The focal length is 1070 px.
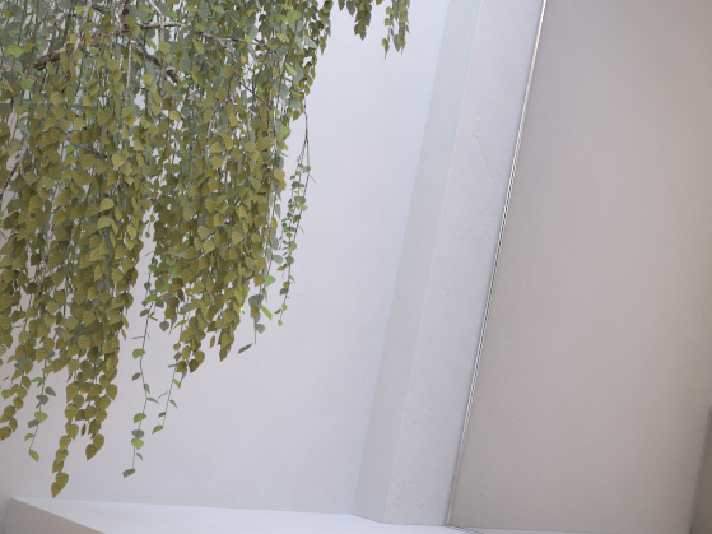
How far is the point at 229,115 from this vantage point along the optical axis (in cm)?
186

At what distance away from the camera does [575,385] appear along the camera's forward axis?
3.66 m

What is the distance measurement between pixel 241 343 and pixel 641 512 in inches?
56.5

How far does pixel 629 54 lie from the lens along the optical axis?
3812 mm

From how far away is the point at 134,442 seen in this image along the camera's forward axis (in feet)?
9.16

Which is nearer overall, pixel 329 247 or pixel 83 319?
pixel 83 319

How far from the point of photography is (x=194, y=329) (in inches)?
70.4

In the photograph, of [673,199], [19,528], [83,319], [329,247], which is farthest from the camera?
[329,247]

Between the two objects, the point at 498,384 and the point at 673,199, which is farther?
the point at 498,384

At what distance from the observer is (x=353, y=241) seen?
3991 mm

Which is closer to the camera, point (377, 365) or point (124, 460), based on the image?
point (124, 460)

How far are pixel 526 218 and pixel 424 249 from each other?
40cm

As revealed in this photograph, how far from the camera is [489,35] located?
161 inches

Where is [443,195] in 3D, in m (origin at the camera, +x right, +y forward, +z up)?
(0.31, 3.99, 0.26)

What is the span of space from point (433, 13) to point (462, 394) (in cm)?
142

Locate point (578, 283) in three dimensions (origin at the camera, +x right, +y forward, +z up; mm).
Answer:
(764, 3755, -48)

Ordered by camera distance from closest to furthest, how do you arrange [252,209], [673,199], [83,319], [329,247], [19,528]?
[83,319] → [252,209] → [19,528] → [673,199] → [329,247]

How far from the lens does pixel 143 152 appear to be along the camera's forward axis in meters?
1.90

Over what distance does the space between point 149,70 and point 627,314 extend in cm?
213

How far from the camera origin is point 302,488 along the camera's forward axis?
389 cm

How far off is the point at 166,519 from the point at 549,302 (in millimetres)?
1464

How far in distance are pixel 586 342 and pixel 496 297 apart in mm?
514

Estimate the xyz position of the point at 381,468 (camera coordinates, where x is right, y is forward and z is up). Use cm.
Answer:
(9, 393, -72)
